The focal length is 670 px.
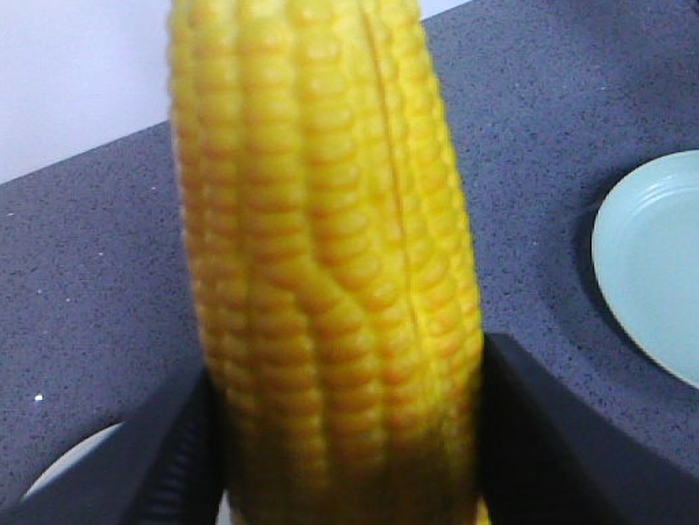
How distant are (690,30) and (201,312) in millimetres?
631

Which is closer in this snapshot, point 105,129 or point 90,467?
point 90,467

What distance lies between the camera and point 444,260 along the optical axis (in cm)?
9.6

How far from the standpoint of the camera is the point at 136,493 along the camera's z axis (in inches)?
2.92

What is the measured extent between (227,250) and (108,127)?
0.51 m

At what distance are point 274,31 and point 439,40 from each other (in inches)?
22.03

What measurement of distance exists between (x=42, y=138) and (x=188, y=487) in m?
0.52

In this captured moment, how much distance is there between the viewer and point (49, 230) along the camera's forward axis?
52.9cm

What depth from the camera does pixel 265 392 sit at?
0.308 feet

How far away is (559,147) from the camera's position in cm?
53.7

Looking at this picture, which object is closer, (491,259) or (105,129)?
(491,259)

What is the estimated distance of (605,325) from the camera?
0.46 meters

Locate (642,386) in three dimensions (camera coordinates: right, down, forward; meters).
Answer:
(0.185, 0.078, 0.435)

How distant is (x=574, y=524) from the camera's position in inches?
2.87

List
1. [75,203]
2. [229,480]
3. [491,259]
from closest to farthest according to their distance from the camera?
[229,480] < [491,259] < [75,203]

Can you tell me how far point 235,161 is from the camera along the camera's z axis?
8.6 centimetres

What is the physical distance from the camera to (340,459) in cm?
9.5

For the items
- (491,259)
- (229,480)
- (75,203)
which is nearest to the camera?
(229,480)

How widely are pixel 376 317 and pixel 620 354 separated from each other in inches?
15.73

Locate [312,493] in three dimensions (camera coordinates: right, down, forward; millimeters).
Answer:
(-5, 32, 97)

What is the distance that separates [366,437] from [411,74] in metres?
0.05

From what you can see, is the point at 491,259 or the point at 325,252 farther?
the point at 491,259

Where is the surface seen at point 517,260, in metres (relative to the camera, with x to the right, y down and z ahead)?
(0.121, -0.002, 0.487)
